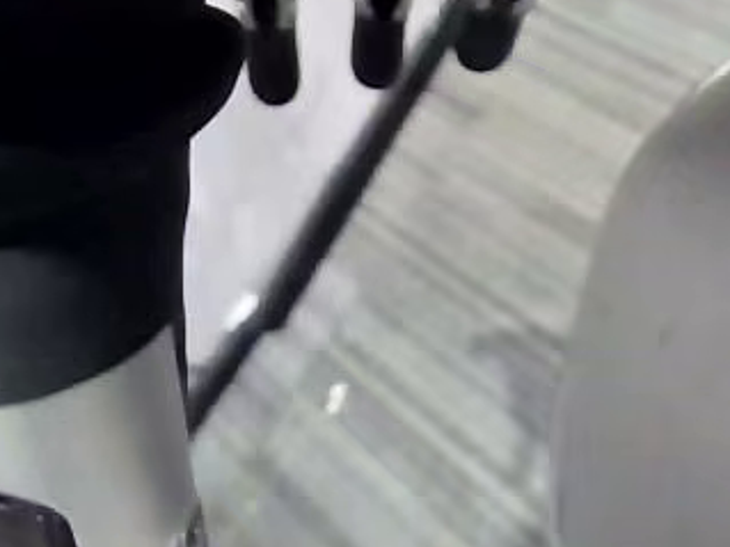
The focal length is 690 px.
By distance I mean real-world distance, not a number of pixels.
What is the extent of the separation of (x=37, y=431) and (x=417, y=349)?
2.076ft

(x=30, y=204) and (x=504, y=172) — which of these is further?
(x=504, y=172)

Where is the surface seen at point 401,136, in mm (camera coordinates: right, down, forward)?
(39, -147, 723)

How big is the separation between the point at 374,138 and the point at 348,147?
3.4 cm

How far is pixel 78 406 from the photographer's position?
0.071m

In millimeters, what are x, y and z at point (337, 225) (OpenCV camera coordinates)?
(-29, -53, 742)

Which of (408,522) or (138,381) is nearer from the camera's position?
(138,381)

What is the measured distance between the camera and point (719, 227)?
5.49 inches

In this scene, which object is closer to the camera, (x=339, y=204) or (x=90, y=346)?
(x=90, y=346)

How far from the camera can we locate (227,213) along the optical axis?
24.33 inches

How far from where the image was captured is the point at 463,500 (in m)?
0.658

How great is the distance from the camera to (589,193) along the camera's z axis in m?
0.629

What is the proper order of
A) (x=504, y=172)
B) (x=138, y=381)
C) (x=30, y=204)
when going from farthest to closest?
(x=504, y=172), (x=138, y=381), (x=30, y=204)

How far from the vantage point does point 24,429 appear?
0.228 ft

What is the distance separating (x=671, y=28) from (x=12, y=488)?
66.6 cm

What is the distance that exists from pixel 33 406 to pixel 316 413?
2.251ft

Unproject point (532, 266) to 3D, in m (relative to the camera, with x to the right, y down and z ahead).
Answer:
(0.156, -0.008, 0.649)

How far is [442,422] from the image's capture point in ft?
2.214

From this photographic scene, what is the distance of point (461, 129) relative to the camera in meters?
0.696

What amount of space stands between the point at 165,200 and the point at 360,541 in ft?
2.255

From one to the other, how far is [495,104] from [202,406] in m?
0.458

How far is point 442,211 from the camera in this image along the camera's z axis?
69.6 cm

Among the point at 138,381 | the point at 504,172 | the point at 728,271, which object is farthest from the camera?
the point at 504,172
